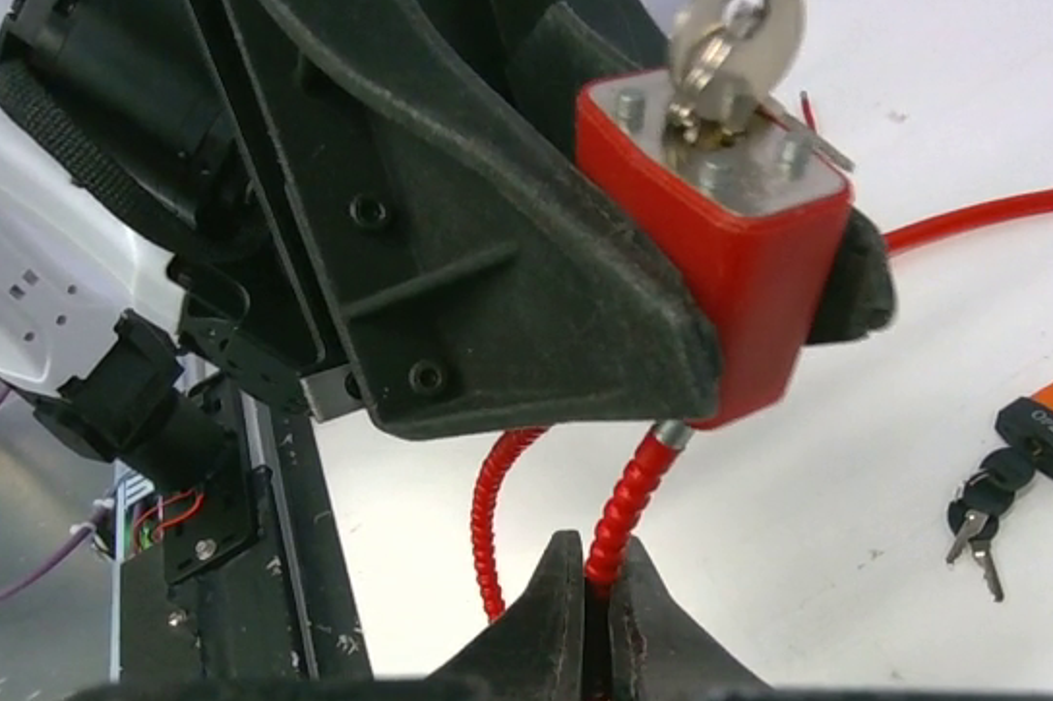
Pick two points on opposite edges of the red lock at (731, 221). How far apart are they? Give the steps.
Real size ≈ 1.9 cm
Edge pixels: (664, 251), (841, 172)
Size in the image = √((841 − 664)² + (251 − 172)²) = 194 px
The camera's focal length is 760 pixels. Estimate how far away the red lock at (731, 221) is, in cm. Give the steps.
Depth = focal length × real size / size in the image = 760 × 1.9 / 194 = 7.4 cm
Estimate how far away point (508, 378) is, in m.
0.11
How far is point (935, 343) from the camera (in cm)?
43.2
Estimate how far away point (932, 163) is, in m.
0.52
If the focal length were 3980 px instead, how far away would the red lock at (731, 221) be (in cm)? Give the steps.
Depth = focal length × real size / size in the image = 3980 × 1.9 / 194 = 39.0 cm
